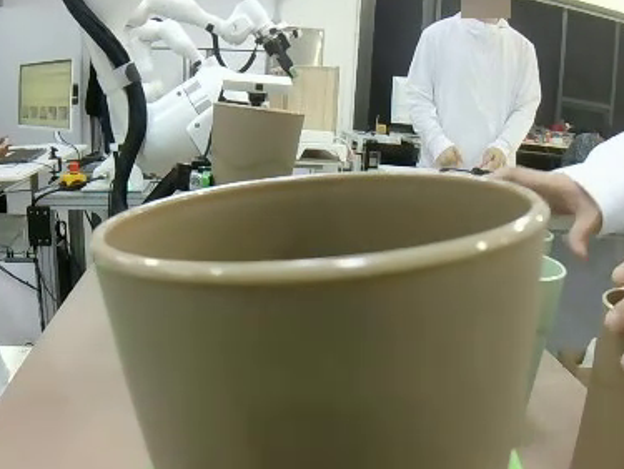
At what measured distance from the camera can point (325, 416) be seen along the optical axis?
0.073 metres

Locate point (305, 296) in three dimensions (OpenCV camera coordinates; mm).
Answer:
(-1, 7, 68)

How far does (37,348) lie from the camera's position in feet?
2.023

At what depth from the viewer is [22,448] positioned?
1.428ft

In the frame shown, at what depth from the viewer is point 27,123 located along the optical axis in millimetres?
3228

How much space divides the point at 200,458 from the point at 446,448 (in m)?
0.035

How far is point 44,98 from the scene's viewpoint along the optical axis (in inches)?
121.96

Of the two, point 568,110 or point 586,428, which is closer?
point 586,428

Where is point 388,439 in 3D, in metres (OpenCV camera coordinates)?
(0.010, 0.027, 0.075)

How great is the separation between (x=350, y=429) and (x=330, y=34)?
7.098 metres

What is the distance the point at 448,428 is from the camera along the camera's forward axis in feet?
0.253

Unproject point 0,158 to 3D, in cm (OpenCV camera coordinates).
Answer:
(-156.7, -40.6, 271.5)

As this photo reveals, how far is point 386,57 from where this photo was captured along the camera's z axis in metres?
7.084

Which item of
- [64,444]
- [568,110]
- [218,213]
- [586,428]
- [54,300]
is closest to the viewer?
[218,213]

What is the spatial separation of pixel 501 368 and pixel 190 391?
0.043m

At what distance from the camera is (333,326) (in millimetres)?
69

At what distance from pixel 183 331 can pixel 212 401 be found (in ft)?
0.034

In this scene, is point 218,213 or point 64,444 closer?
point 218,213

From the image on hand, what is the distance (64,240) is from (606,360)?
2503mm

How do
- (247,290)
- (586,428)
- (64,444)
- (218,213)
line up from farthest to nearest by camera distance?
(64,444)
(586,428)
(218,213)
(247,290)

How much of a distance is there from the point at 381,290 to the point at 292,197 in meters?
0.066

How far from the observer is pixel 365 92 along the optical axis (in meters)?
7.061

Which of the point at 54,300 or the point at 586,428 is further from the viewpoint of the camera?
the point at 54,300
